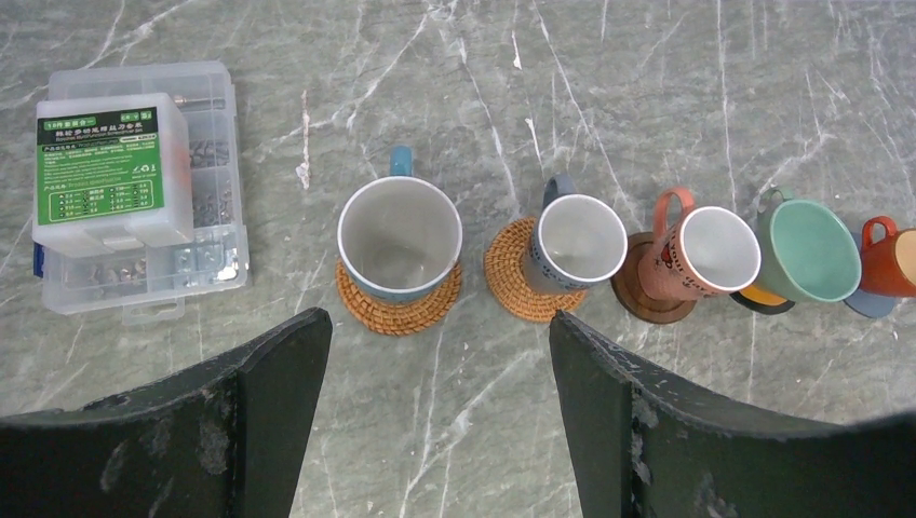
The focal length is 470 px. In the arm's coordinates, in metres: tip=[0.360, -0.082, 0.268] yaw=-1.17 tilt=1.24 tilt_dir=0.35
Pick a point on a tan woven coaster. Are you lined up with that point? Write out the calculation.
Tan woven coaster: pixel (533, 307)
Spot straight below the gripper: (401, 386)
Gap right in the image ≈ 0.112 m
Gap up in the image ≈ 0.071 m
Image right, in the arm's axes = (cos(yaw), sin(yaw)) = (cos(-1.17), sin(-1.17)) = (0.390, -0.921)
Image up, in the arm's axes = (-sin(yaw), cos(yaw)) = (0.921, 0.390)
Move = gap right × image right + gap up × image up = 0.112 × (0.390, -0.921) + 0.071 × (0.921, 0.390) = (0.109, -0.075) m
Goal = tip + move = (0.360, -0.082) + (0.109, -0.075) = (0.469, -0.157) m
Length of the move = √(0.109² + (-0.075)²) = 0.132 m
Lined up (within 0.02 m)? 0.132 ≥ 0.02, so no
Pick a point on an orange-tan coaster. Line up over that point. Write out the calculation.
Orange-tan coaster: pixel (389, 318)
Spot straight below the gripper: (401, 386)
Gap right in the image ≈ -0.014 m
Gap up in the image ≈ 0.055 m
Image right, in the arm's axes = (cos(yaw), sin(yaw)) = (cos(-1.17), sin(-1.17)) = (0.390, -0.921)
Image up, in the arm's axes = (-sin(yaw), cos(yaw)) = (0.921, 0.390)
Move = gap right × image right + gap up × image up = -0.014 × (0.390, -0.921) + 0.055 × (0.921, 0.390) = (0.045, 0.034) m
Goal = tip + move = (0.360, -0.082) + (0.045, 0.034) = (0.405, -0.048) m
Length of the move = √(0.045² + 0.034²) = 0.056 m
Lined up before moving (within 0.02 m)? 0.056 ≥ 0.02, so no
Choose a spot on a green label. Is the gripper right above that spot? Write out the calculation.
Green label: pixel (99, 164)
Spot straight below the gripper: (401, 386)
Gap right in the image ≈ -0.217 m
Gap up in the image ≈ 0.132 m
Image right, in the arm's axes = (cos(yaw), sin(yaw)) = (cos(-1.17), sin(-1.17)) = (0.390, -0.921)
Image up, in the arm's axes = (-sin(yaw), cos(yaw)) = (0.921, 0.390)
Move = gap right × image right + gap up × image up = -0.217 × (0.390, -0.921) + 0.132 × (0.921, 0.390) = (0.037, 0.251) m
Goal = tip + move = (0.360, -0.082) + (0.037, 0.251) = (0.397, 0.169) m
Length of the move = √(0.037² + 0.251²) = 0.254 m
Lined up (within 0.02 m)? 0.254 ≥ 0.02, so no
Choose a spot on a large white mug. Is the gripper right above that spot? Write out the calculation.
Large white mug: pixel (399, 226)
Spot straight below the gripper: (401, 386)
Gap right in the image ≈ -0.011 m
Gap up in the image ≈ 0.121 m
Image right, in the arm's axes = (cos(yaw), sin(yaw)) = (cos(-1.17), sin(-1.17)) = (0.390, -0.921)
Image up, in the arm's axes = (-sin(yaw), cos(yaw)) = (0.921, 0.390)
Move = gap right × image right + gap up × image up = -0.011 × (0.390, -0.921) + 0.121 × (0.921, 0.390) = (0.107, 0.057) m
Goal = tip + move = (0.360, -0.082) + (0.107, 0.057) = (0.467, -0.025) m
Length of the move = √(0.107² + 0.057²) = 0.121 m
Lined up (within 0.02 m)? 0.121 ≥ 0.02, so no
